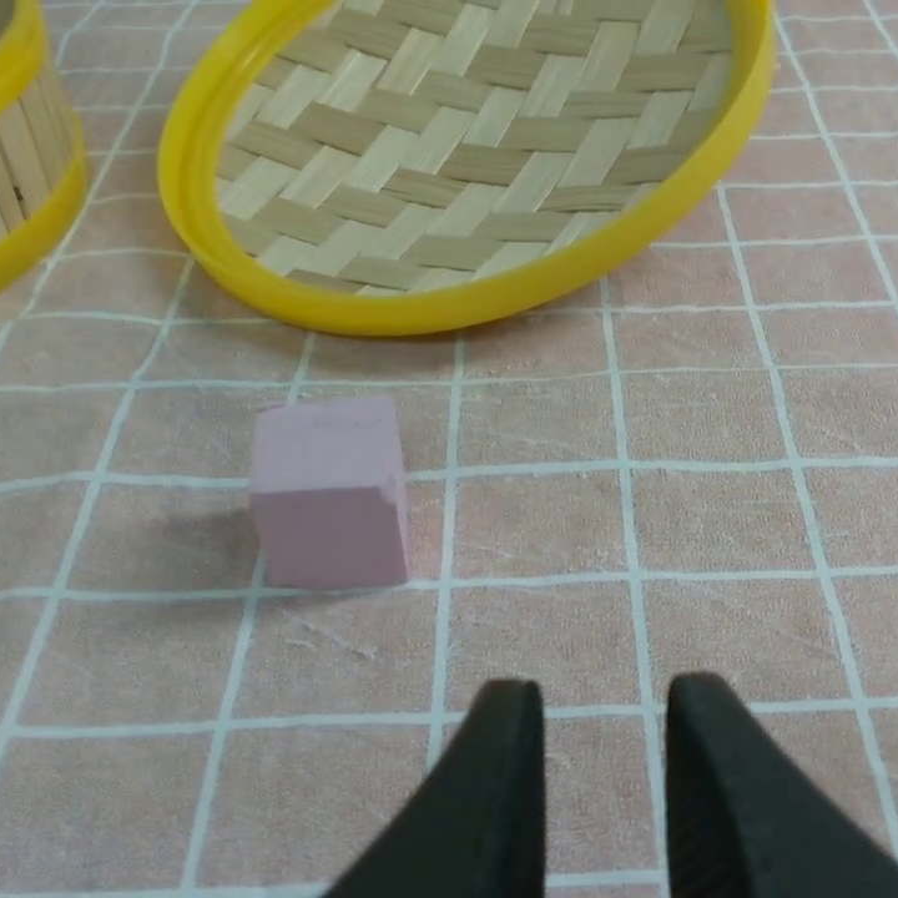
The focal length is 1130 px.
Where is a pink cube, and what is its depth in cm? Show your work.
Location: (328, 500)
Endpoints: (320, 401), (336, 589)
Size in pixels = sqrt((336 - 320)^2 + (589 - 401)^2) = 189 px
Physical size ≈ 4.7 cm
Depth = focal length * physical size / size in pixels = 1130 * 4.7 / 189 = 28.1 cm
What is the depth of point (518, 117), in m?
0.42
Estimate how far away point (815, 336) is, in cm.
36.1
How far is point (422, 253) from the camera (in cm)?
38.0
